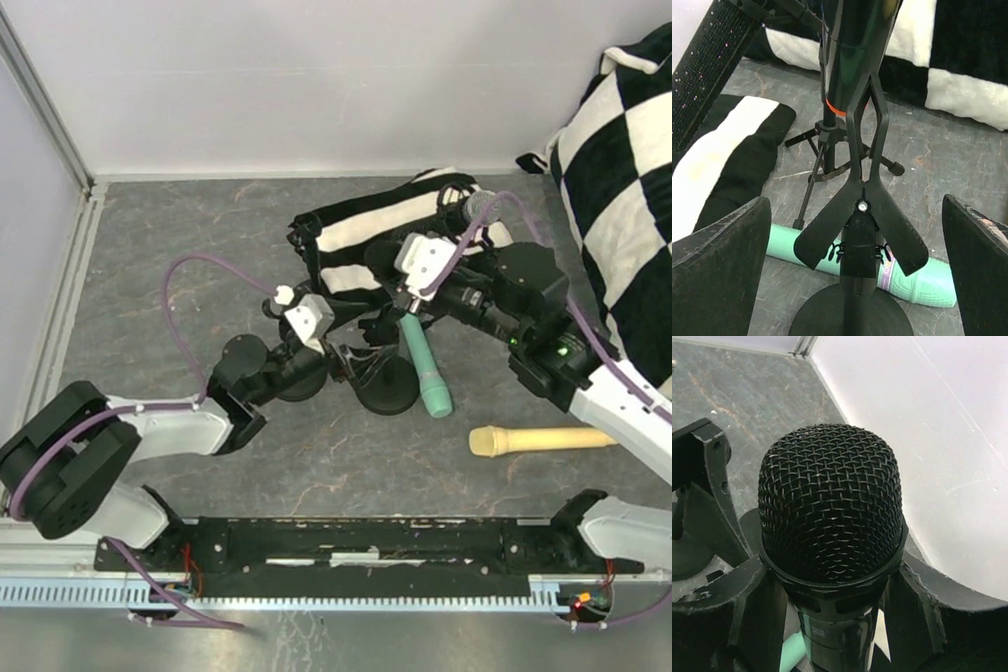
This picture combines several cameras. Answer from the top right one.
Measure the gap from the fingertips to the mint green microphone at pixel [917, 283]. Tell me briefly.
Close to 184 mm.
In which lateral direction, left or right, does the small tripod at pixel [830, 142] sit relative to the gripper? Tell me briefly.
Confirmed: left.
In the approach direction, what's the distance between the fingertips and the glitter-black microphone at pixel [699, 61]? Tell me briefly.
Roughly 148 mm.
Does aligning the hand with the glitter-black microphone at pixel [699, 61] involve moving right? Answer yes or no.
No.
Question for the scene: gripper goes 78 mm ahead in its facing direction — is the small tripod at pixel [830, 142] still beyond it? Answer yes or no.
Yes.
